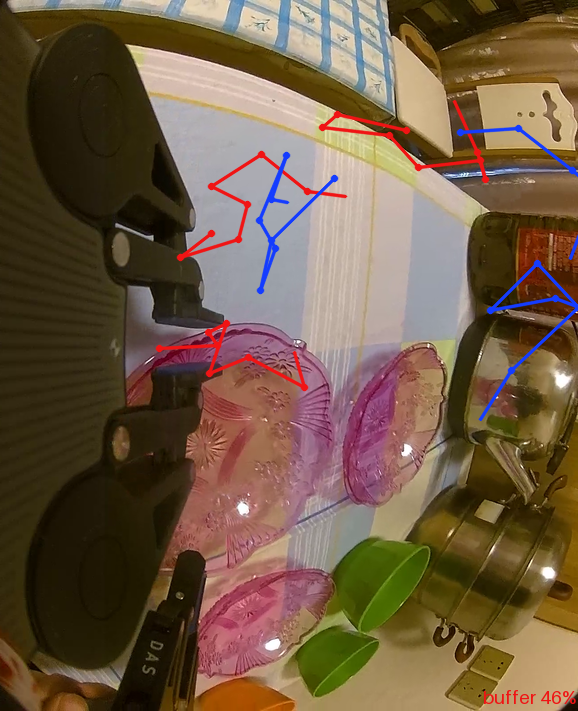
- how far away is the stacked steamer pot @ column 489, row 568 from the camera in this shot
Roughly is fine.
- 37 centimeters
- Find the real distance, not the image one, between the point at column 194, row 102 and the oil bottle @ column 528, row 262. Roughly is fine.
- 44 centimeters
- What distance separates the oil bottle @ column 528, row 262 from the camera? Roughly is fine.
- 37 centimeters
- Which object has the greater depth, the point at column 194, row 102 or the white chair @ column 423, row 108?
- The white chair @ column 423, row 108
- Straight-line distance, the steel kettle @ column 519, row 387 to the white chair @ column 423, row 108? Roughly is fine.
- 103 centimeters
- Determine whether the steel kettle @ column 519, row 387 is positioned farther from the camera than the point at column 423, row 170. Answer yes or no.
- Yes
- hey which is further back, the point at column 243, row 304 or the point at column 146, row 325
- The point at column 243, row 304
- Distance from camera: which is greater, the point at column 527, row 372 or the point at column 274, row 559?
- The point at column 527, row 372
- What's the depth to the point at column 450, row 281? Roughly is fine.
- 42 centimeters
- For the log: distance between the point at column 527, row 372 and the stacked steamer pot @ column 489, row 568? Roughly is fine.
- 32 centimeters
